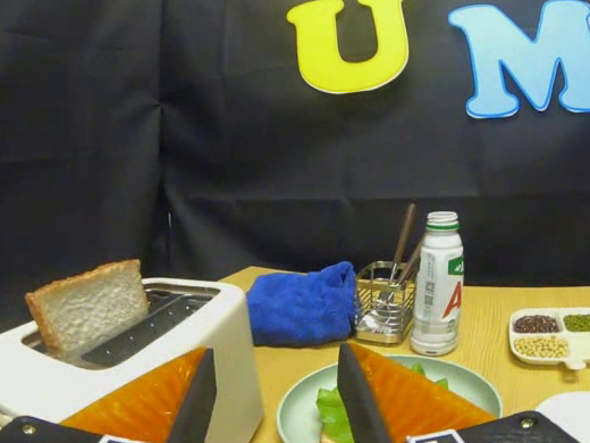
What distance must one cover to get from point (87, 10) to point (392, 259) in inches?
44.52

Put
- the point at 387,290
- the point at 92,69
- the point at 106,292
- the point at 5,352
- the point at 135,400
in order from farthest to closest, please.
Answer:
the point at 92,69 → the point at 387,290 → the point at 106,292 → the point at 5,352 → the point at 135,400

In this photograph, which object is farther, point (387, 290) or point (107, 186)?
point (107, 186)

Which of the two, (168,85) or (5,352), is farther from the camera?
(168,85)

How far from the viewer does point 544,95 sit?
1.957 feet

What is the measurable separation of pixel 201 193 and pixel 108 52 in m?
0.565

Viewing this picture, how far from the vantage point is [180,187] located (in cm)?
109.3

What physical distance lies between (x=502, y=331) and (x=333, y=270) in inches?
11.36

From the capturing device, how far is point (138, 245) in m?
1.051

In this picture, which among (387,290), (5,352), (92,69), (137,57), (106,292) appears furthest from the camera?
(137,57)

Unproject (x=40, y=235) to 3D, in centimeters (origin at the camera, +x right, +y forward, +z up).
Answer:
(-63.2, 77.0, -4.9)

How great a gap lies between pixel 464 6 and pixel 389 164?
0.467m

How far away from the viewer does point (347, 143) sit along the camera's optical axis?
83.5 cm

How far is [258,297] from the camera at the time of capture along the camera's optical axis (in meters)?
0.547

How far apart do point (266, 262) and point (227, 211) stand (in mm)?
196

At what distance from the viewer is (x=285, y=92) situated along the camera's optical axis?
34.75 inches

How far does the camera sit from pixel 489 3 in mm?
604

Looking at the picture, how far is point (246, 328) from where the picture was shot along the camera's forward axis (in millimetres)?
280

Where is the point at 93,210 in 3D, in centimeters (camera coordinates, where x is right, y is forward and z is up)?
(-54.7, 90.8, 2.8)

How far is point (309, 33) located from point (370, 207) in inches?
20.54

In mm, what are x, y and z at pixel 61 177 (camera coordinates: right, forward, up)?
(-597, 814, 122)

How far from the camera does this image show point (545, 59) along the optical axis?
22.59 inches

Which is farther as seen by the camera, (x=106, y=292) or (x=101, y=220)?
(x=101, y=220)
